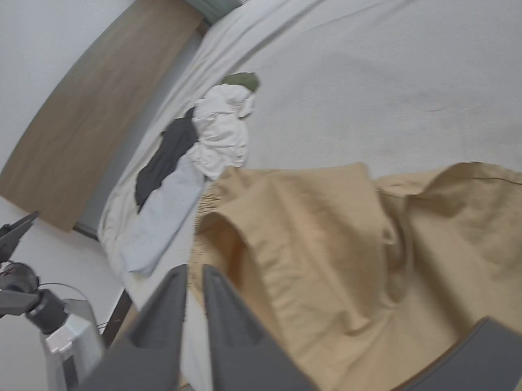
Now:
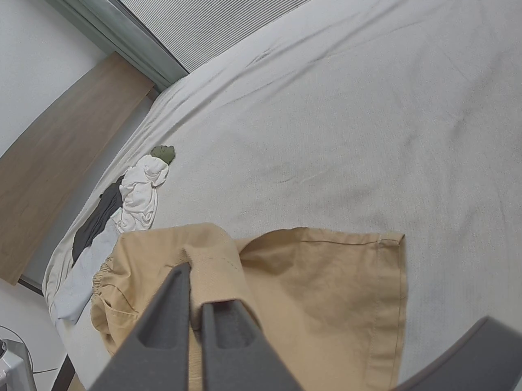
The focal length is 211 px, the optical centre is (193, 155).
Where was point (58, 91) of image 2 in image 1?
[101, 27]
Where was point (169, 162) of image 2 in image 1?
[253, 91]
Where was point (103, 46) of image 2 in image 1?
out of view
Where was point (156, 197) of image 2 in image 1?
[246, 129]
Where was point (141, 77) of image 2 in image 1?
[189, 8]
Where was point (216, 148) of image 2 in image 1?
[323, 71]
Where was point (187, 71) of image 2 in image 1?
[241, 0]
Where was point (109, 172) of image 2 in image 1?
[165, 108]
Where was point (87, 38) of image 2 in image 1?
out of view
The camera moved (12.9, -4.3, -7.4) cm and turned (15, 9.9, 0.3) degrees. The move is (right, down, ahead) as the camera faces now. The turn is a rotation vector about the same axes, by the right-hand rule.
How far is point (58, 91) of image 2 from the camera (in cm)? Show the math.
In image 1: (101, 27)
Lens distortion: too large to triangulate
Depth by eye ≈ 113.5 cm
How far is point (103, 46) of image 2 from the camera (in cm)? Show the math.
In image 1: out of view, so can't triangulate
Depth by eye ≈ 138.4 cm
